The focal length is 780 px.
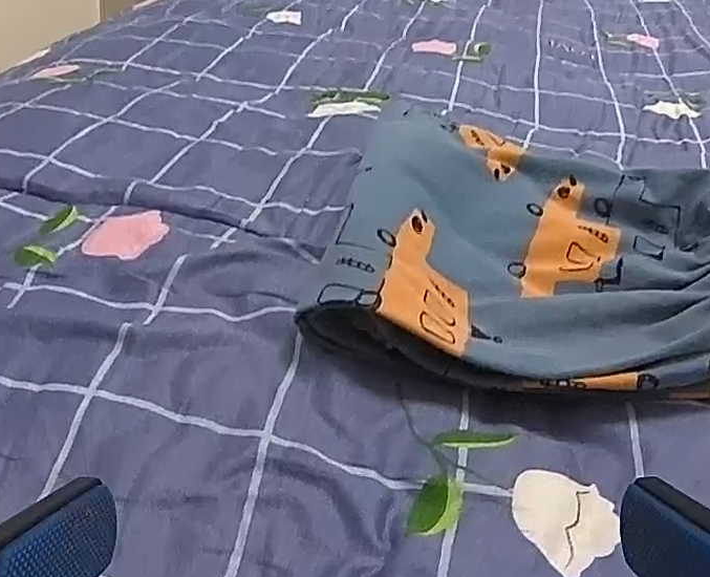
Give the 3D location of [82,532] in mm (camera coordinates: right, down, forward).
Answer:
(-45, 40, 121)

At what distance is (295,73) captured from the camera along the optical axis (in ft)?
2.01

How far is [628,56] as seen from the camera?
774mm

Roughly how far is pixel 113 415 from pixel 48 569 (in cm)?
16.0

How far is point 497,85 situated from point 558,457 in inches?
16.96

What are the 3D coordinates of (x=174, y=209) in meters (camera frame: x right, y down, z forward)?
(-0.094, -0.041, 0.403)

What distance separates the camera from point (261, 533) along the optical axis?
231 mm

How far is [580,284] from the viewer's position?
33.3 cm

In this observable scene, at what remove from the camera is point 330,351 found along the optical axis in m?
0.30

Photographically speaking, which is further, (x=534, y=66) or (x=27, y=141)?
(x=534, y=66)

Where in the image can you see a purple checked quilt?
(43,328)

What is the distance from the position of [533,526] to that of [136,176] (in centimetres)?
30.3

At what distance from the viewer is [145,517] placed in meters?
0.23

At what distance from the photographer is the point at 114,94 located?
0.54 m

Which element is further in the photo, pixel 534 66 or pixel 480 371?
pixel 534 66

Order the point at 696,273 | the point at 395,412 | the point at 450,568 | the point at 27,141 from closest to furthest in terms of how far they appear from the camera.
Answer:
the point at 450,568
the point at 395,412
the point at 696,273
the point at 27,141

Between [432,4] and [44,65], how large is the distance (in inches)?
17.70

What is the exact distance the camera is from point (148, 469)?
0.811 ft
